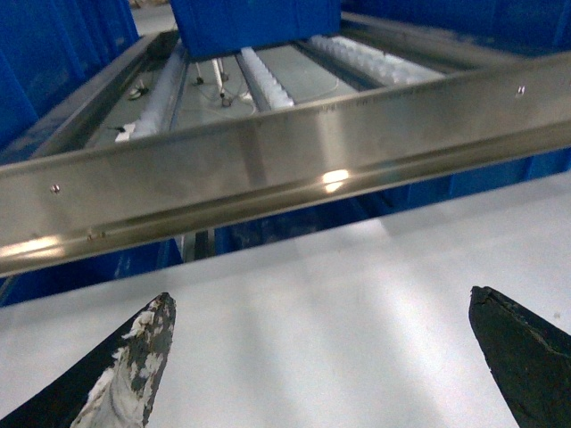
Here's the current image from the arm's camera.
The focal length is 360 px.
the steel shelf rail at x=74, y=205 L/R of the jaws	Left
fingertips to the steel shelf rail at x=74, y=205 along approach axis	18 centimeters
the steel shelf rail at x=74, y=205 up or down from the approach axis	Down
